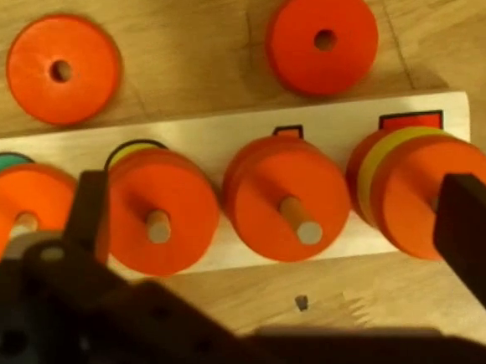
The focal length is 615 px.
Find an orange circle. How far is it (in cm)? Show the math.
Pixel: (272, 176)
Edges: (233, 158), (335, 239)
Size in pixels = √((335 - 233)² + (239 - 158)²) = 130 px
Physical size ≈ 4.0 cm
Distance from the camera = focal length × physical size / size in pixels = 615 × 4.0 / 130 = 18.9 cm
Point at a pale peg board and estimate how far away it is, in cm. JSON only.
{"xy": [201, 135], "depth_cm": 20.5}
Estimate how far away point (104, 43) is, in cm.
19.7
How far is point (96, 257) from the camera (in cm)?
12.7
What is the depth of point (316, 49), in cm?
20.0
